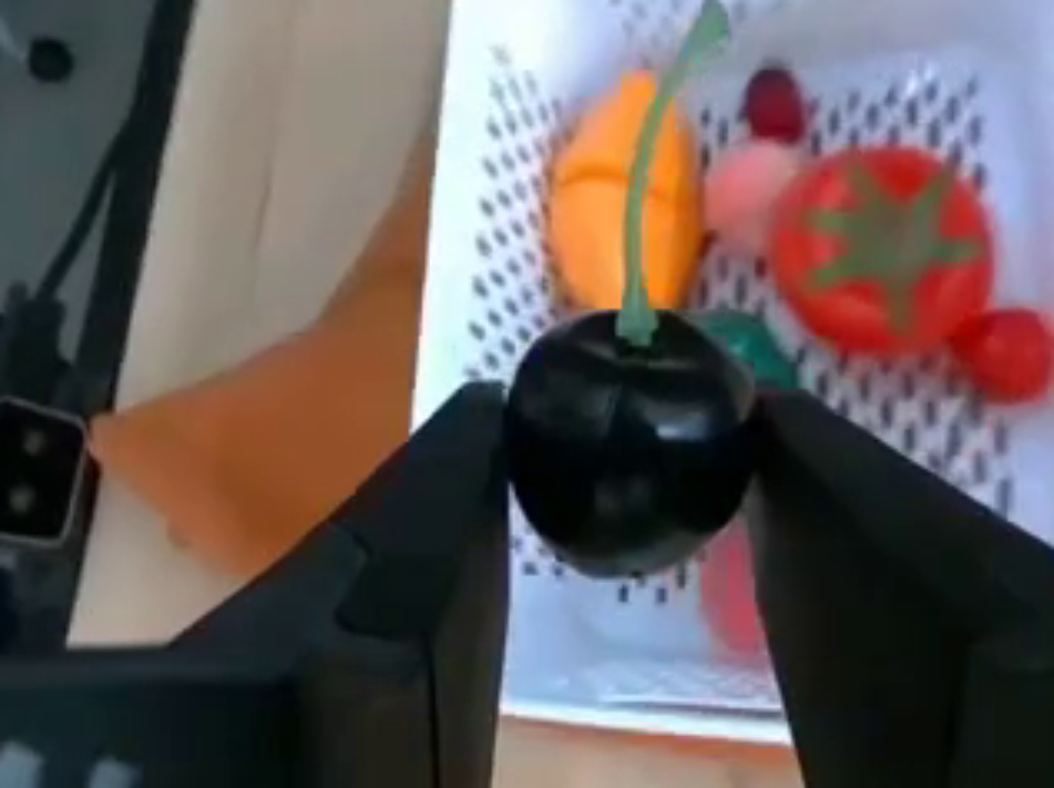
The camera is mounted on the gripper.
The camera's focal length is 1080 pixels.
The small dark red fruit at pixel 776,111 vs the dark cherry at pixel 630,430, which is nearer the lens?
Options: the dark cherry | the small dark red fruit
the dark cherry
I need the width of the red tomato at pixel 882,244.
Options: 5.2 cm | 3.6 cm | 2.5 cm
5.2 cm
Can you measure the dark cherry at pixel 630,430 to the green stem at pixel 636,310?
1.4 cm
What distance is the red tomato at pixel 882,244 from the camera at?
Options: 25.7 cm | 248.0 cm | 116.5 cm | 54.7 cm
25.7 cm
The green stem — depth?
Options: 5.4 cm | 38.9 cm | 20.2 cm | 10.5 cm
10.5 cm
